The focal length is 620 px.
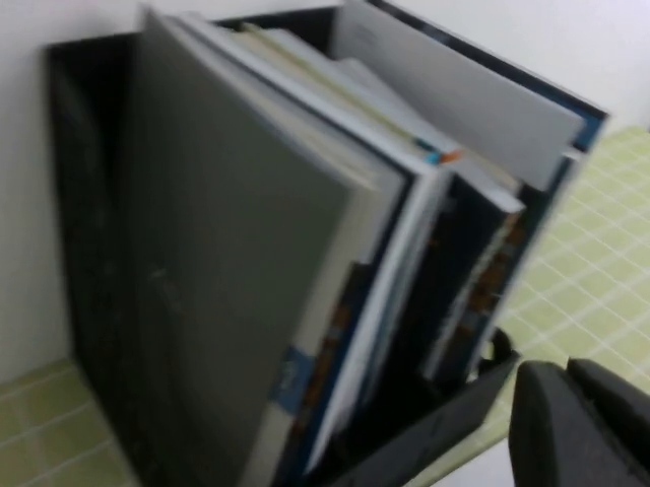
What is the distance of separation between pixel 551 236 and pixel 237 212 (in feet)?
1.876

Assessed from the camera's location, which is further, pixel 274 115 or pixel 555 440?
pixel 274 115

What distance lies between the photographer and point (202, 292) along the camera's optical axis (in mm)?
372

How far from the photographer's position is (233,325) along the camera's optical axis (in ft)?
1.163

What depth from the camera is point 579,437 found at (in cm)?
8.6

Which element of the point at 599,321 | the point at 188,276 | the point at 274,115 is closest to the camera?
the point at 274,115

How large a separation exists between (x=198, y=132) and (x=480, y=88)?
7.08 inches

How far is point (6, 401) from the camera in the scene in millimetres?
515

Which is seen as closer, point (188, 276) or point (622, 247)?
point (188, 276)

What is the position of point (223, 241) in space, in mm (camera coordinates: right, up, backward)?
(-57, 4, -343)

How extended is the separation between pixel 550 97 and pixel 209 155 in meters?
0.205

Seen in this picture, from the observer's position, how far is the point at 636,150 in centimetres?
102.4

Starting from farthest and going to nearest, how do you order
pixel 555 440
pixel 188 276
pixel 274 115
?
1. pixel 188 276
2. pixel 274 115
3. pixel 555 440

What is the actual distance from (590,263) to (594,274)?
22 millimetres

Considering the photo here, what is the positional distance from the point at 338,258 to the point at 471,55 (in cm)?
20.0

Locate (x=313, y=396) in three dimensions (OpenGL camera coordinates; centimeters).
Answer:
(-0.8, -8.3, -34.9)

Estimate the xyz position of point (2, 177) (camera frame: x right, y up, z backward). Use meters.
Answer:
(-0.221, 0.050, -0.425)

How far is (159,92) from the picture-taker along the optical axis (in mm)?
369

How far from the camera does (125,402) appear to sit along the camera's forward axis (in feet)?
1.504

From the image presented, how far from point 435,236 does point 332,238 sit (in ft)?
0.497

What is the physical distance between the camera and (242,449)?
379 millimetres

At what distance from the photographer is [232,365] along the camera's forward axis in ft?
1.200
